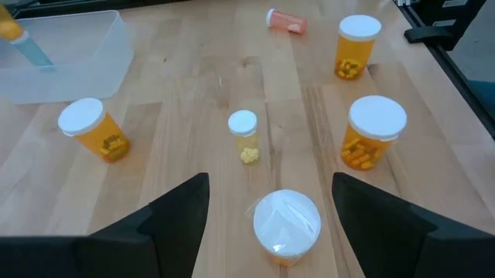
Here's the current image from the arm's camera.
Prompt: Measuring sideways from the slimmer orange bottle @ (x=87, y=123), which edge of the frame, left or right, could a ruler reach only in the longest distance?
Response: right

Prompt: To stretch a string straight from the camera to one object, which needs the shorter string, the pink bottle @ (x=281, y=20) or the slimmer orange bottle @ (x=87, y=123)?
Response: the slimmer orange bottle

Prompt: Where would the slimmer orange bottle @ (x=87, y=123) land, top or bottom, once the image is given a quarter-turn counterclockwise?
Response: bottom

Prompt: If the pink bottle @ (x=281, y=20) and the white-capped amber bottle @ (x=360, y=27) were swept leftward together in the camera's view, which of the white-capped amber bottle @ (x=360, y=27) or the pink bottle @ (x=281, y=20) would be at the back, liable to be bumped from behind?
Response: the white-capped amber bottle

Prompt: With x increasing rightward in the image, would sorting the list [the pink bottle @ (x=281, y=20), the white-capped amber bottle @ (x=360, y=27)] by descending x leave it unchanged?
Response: no

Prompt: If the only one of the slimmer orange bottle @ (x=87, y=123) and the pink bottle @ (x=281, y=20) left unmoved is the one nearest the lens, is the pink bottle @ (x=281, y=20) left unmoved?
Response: no

